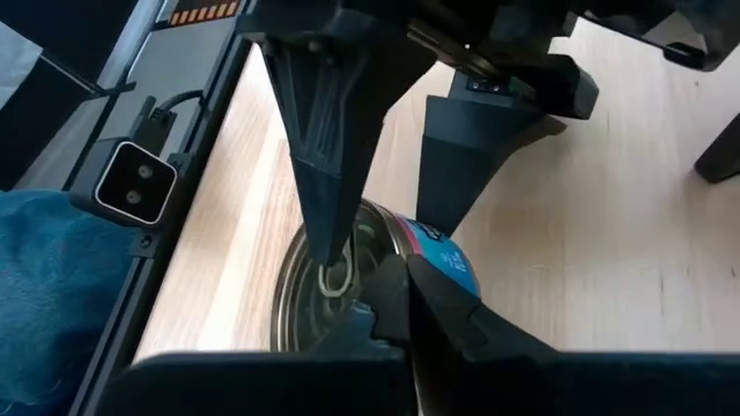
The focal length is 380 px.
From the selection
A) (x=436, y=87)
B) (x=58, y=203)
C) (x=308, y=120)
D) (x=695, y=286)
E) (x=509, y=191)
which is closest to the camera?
(x=308, y=120)

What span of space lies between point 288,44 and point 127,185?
17.4 centimetres

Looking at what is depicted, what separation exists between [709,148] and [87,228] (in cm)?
44.6

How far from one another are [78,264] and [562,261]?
1.239 ft

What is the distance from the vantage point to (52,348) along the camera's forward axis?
0.309m

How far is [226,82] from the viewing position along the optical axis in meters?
0.298

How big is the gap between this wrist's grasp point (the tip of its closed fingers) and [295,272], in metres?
0.041

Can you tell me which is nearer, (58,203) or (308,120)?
(308,120)

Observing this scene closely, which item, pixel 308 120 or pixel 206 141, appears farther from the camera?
pixel 206 141

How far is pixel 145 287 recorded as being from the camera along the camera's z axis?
23.6cm

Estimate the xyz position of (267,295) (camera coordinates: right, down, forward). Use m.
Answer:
(-0.055, 0.049, 0.206)

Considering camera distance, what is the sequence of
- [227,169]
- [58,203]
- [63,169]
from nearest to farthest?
[227,169], [58,203], [63,169]

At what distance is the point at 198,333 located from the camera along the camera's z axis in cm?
21.0

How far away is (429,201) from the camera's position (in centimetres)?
16.6

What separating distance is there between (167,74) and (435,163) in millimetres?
1729

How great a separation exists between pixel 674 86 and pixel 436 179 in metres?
0.128

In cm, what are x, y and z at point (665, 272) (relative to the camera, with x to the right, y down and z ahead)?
(12.1, 2.7, 15.2)

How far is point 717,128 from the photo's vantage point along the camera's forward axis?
0.167 m

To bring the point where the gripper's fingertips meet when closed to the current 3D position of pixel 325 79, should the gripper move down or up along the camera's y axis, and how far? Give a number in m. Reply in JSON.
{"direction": "up", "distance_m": 0.055}

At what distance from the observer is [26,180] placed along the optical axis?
1.595 meters

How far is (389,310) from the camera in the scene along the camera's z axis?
0.071 metres

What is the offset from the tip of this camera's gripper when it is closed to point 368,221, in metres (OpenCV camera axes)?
(-0.011, -0.014, 0.009)

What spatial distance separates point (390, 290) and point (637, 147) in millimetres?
161

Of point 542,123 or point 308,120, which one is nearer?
point 308,120

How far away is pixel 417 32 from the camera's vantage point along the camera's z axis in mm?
116

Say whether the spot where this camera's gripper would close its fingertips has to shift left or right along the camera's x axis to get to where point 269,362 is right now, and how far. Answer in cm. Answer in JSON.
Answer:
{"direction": "left", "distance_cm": 2.0}

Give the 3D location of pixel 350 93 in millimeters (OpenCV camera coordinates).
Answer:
(-5, -28, 95)
